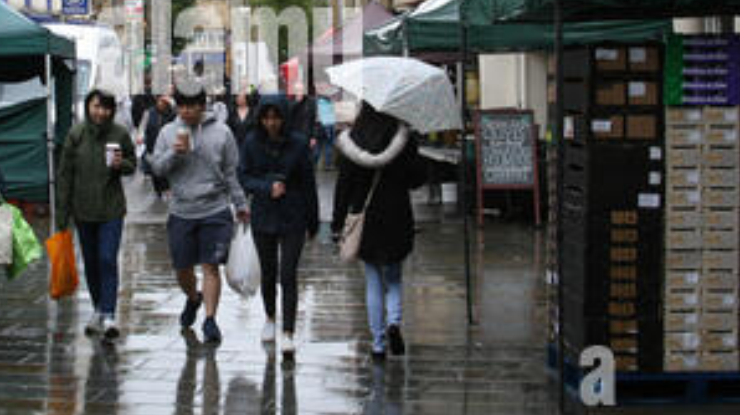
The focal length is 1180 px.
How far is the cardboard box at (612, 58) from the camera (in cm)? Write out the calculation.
Opposite edges: (595, 58), (625, 58)
Physical size ≈ 18.0 cm
Apparent size = 625 - 595 = 30 px
Depth = focal length * physical size / apparent size = 1180 * 18.0 / 30 = 708.0 cm
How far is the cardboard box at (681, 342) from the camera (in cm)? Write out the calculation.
Opposite edges: (663, 341), (700, 341)
Physical size ≈ 22.0 cm
Apparent size = 700 - 663 = 37 px
Depth = focal length * physical size / apparent size = 1180 * 22.0 / 37 = 701.6 cm
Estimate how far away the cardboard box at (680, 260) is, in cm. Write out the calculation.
Opposite edges: (664, 260), (702, 260)
Physical size ≈ 23.1 cm
Apparent size = 702 - 664 = 38 px
Depth = focal length * physical size / apparent size = 1180 * 23.1 / 38 = 717.3 cm
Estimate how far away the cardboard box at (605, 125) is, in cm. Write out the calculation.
Opposite edges: (590, 126), (624, 126)
Physical size ≈ 20.3 cm
Apparent size = 624 - 590 = 34 px
Depth = focal length * physical size / apparent size = 1180 * 20.3 / 34 = 704.5 cm
